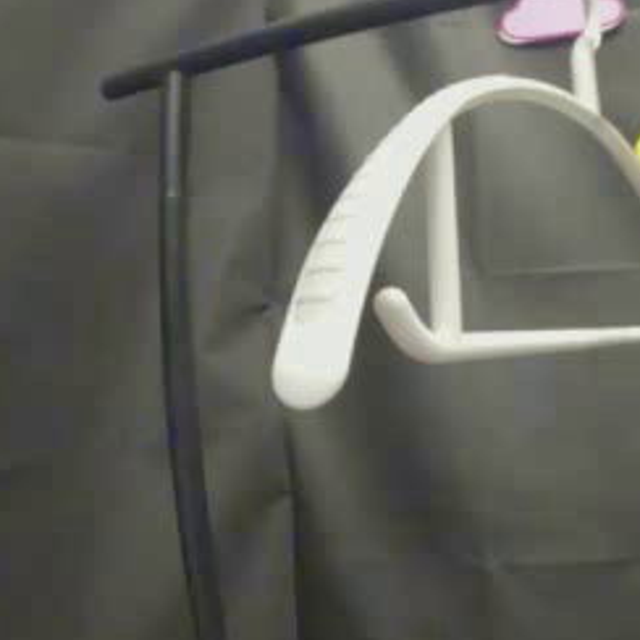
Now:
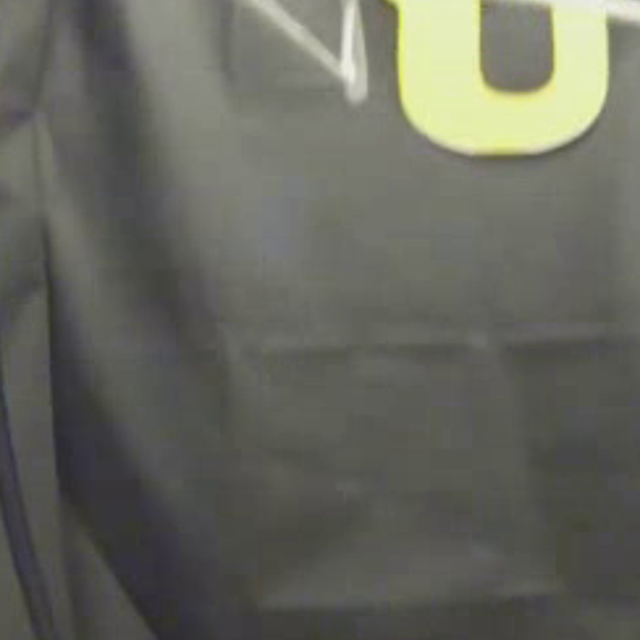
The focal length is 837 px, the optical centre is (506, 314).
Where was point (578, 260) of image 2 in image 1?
out of view
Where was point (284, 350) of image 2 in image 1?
[556, 565]
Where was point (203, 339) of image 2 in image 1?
[464, 551]
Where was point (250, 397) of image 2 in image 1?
[516, 614]
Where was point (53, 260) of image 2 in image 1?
[298, 469]
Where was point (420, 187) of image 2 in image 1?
out of view
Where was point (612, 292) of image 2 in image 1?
out of view
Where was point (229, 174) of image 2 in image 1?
[489, 371]
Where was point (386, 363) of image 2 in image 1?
out of view
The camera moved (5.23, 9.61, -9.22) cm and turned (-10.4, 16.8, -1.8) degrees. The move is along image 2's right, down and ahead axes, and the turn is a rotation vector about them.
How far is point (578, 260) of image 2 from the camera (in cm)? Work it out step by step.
In image 1: out of view, so can't triangulate
Estimated depth ≈ 98.1 cm
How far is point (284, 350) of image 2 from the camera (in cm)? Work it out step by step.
In image 1: (556, 565)
Lens distortion: too large to triangulate
Estimated depth ≈ 98.4 cm
